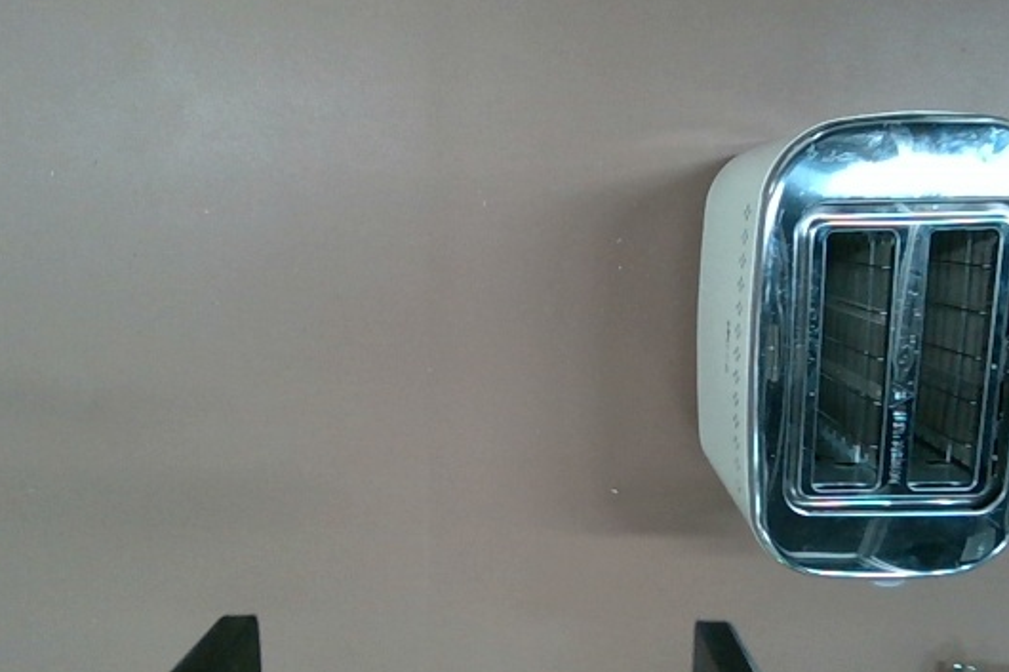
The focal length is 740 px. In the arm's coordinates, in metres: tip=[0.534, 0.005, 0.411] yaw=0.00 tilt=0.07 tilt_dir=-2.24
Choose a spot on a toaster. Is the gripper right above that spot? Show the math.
Toaster: pixel (880, 246)
Spot straight below the gripper: (537, 353)
Gap right in the picture ≈ 0.186 m
Gap up in the picture ≈ 0.082 m
Picture right, in the arm's axes = (cos(yaw), sin(yaw)) = (cos(0.00), sin(0.00)) = (1.000, 0.000)
Picture up, in the arm's axes = (-sin(yaw), cos(yaw)) = (0.000, 1.000)
Move = gap right · picture right + gap up · picture up = 0.186 · (1.000, 0.000) + 0.082 · (0.000, 1.000) = (0.186, 0.082) m
Goal = tip + move = (0.534, 0.005) + (0.186, 0.082) = (0.720, 0.087) m
Length of the move = √(0.186² + 0.082²) = 0.203 m
Lined up (within 0.02 m)? 0.203 ≥ 0.02, so no
